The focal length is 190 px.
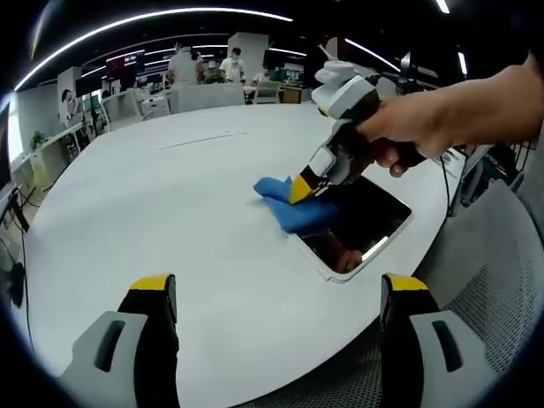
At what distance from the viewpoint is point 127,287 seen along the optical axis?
16.9cm

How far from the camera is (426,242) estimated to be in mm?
237

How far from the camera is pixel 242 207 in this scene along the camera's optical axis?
299mm

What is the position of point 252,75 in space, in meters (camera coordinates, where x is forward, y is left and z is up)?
(3.557, 0.475, 2.954)

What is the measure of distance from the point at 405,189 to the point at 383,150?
27.0cm

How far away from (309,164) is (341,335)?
0.637 feet

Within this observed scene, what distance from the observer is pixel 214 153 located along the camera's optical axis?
47.5 centimetres

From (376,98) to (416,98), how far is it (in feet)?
0.16

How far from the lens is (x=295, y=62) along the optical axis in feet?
10.30

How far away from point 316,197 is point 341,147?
12.1 cm

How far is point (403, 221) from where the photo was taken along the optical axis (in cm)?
27.2

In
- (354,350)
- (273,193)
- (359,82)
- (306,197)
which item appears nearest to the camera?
(354,350)

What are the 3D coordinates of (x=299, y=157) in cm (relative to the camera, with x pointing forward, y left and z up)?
(45.9, -7.0, 11.7)

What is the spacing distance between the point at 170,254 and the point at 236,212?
0.400 feet

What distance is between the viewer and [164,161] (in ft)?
1.48

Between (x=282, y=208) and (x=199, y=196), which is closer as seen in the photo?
(x=282, y=208)

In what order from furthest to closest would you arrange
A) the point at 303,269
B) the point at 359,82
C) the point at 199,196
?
the point at 199,196 > the point at 303,269 > the point at 359,82

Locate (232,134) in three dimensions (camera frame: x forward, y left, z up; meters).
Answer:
(0.610, 0.137, 0.241)

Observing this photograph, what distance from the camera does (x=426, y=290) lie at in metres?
0.07

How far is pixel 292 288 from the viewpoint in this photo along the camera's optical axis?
192mm

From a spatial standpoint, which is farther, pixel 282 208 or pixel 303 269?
pixel 282 208

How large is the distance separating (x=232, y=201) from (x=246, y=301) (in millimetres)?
175

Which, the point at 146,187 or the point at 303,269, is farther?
the point at 146,187
